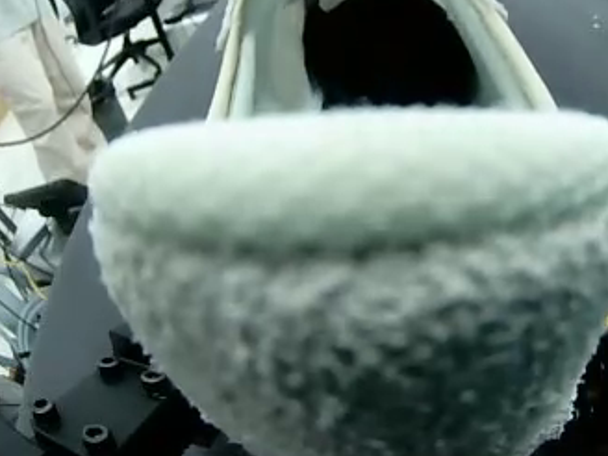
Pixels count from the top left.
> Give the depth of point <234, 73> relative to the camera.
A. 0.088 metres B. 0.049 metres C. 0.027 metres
A.
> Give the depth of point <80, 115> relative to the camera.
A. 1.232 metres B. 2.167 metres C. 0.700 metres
A.
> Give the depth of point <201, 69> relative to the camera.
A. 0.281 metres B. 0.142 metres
A.
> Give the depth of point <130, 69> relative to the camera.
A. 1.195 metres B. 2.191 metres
B.
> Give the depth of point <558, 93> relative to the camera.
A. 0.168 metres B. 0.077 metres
A.
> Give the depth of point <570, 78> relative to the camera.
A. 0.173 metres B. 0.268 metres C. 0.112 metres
A.
